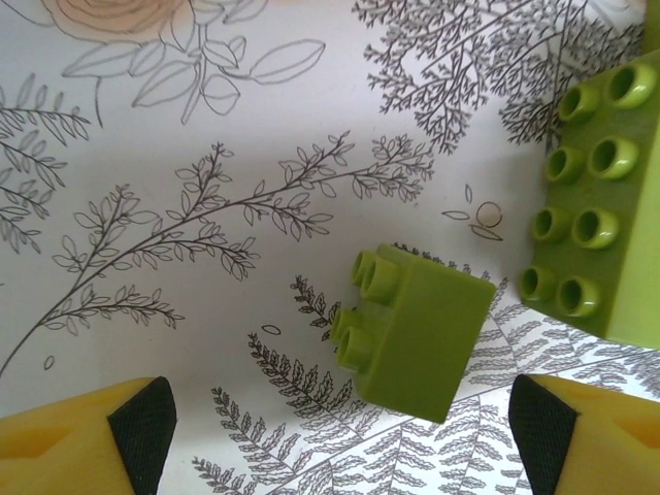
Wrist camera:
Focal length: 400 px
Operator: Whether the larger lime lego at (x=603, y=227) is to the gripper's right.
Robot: yes
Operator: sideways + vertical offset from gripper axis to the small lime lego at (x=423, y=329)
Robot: right by 1.7 cm; up by 1.9 cm
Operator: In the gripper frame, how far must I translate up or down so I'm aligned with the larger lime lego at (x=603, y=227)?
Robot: up by 3.9 cm
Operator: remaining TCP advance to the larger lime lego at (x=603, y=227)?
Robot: approximately 0.9 cm
